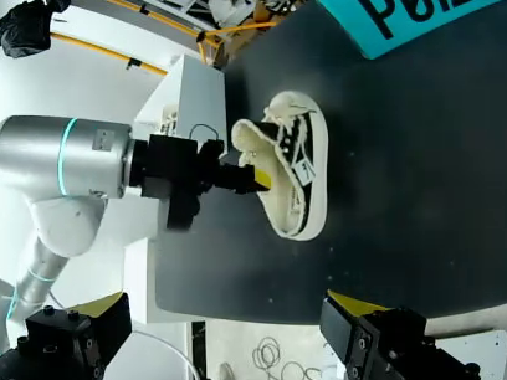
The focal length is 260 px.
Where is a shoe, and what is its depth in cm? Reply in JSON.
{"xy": [285, 145], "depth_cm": 35.8}
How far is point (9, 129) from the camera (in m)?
0.227
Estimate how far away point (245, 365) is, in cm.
141.4
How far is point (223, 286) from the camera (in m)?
0.541
